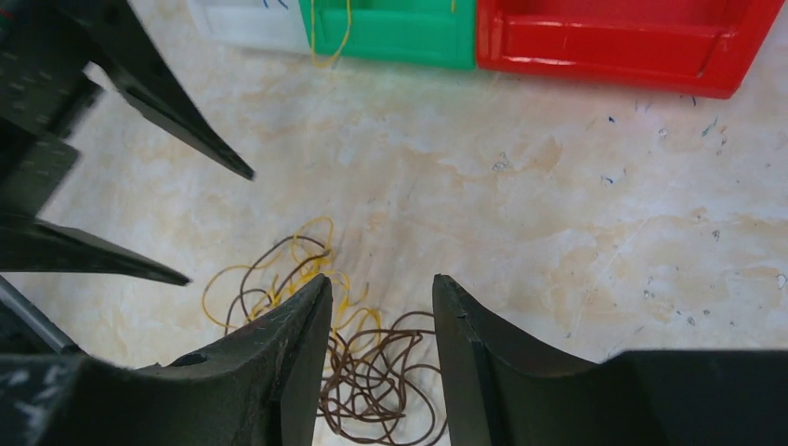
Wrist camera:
Does the shallow white plastic bin at 253,23 lie left or right of the jaws?
Answer:
left
Would the tool's pointing direction hit within 1 cm of the green plastic bin at 403,30?
Answer:
no
Depth to the green plastic bin at 403,30, please. Give it in centimetres.
Answer:
~23.5 cm
In image terms, is the red plastic bin at 679,45 left of the end effector?
Answer:
no
